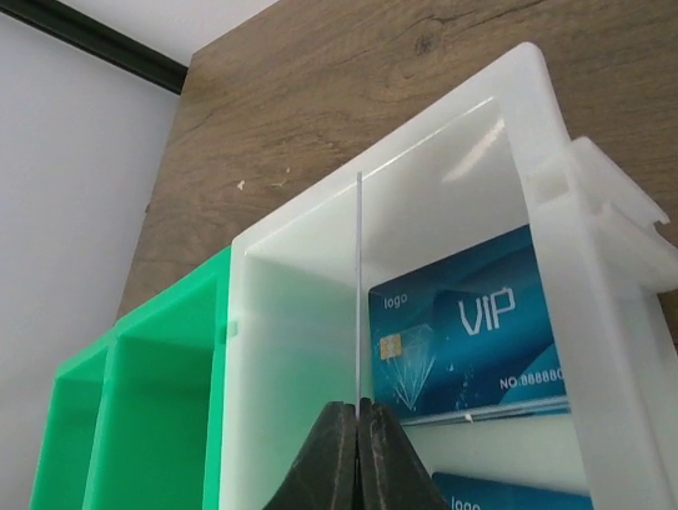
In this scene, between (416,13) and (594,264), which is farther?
(416,13)

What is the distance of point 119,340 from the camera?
0.824ft

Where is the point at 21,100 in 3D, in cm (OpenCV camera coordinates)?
(-33.6, -16.4, 51.8)

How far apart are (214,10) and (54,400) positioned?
36.0 cm

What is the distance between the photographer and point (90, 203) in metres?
0.57

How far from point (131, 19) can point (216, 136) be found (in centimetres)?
19.4

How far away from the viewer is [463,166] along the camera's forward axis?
0.419 ft

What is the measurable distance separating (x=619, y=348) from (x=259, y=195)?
0.30 metres

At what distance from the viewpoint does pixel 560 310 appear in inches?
3.29

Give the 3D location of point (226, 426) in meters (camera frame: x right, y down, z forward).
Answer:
(-0.035, 0.054, 0.153)

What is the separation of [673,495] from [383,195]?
0.10 m

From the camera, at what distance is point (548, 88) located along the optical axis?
0.10 meters

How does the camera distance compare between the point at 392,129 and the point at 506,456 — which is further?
the point at 392,129

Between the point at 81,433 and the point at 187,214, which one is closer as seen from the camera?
the point at 81,433

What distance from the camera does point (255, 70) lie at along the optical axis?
0.41 metres

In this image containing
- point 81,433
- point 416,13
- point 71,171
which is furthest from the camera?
point 71,171

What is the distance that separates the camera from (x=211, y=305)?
215 millimetres

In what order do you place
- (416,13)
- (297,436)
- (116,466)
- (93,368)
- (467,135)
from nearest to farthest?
1. (467,135)
2. (297,436)
3. (116,466)
4. (416,13)
5. (93,368)

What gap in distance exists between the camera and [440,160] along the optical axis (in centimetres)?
12.6

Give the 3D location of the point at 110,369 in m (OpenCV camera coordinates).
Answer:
(-0.116, 0.058, 0.249)

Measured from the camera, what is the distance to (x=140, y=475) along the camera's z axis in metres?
0.24

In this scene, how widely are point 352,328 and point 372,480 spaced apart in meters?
0.13

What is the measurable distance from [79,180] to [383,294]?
48.9 cm
